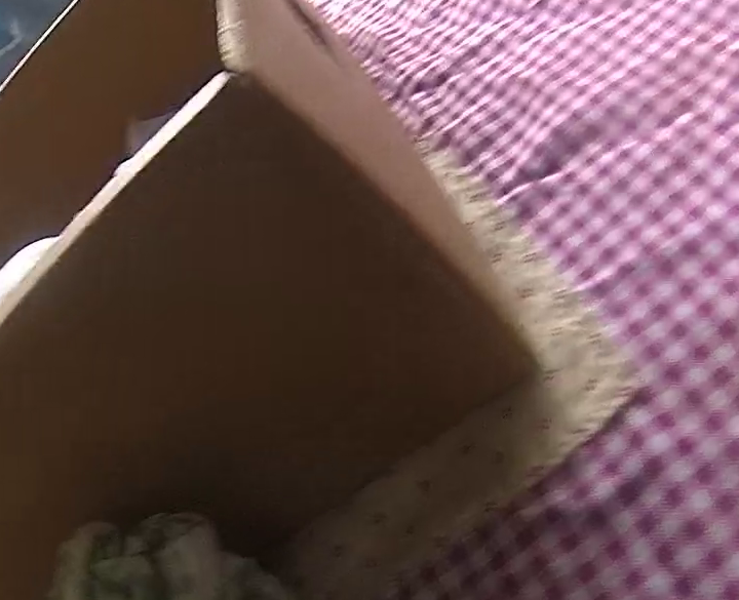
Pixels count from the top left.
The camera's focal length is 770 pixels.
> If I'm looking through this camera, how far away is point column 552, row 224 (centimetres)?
23.3 centimetres
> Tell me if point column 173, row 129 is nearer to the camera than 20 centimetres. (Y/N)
Y
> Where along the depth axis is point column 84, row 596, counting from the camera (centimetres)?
17.2 centimetres
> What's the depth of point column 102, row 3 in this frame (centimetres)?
35.6 centimetres
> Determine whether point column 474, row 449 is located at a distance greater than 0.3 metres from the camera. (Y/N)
N
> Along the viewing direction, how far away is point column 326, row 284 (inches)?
6.5 inches
